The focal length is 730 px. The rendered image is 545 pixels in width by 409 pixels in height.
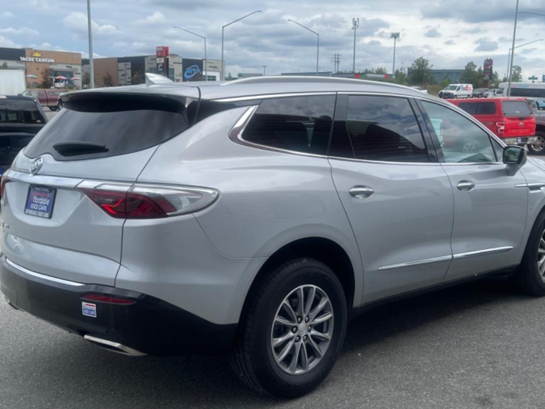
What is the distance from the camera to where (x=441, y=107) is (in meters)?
5.28

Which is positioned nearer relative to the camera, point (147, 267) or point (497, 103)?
point (147, 267)

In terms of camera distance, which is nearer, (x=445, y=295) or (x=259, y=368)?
(x=259, y=368)

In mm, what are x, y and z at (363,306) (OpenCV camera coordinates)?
(563, 631, 4501)

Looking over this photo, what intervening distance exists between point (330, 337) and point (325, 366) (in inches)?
6.6

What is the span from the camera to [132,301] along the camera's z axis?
3.46 metres

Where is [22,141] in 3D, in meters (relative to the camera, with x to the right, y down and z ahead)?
(-3.58, -0.90, 10.43)

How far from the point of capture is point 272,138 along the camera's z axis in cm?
405

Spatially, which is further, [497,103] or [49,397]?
[497,103]

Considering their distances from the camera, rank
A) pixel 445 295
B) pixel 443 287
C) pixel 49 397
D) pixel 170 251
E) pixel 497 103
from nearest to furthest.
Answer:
1. pixel 170 251
2. pixel 49 397
3. pixel 443 287
4. pixel 445 295
5. pixel 497 103

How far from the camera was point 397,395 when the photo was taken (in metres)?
4.10

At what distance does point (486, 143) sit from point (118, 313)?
3.32 m

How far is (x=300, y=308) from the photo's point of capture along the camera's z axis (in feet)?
13.1

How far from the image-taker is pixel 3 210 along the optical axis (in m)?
4.39

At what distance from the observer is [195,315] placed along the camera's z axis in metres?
3.57

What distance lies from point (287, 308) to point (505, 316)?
2.44 metres

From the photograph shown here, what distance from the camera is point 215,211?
3547 millimetres

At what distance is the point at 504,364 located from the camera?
4.59 meters

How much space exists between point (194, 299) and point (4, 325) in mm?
2413

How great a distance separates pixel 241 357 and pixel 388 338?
5.44 ft

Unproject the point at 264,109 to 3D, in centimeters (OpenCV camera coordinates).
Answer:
(-4, -53, 409)

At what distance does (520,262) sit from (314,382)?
8.46 ft

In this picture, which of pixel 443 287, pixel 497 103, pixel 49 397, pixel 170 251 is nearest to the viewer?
pixel 170 251
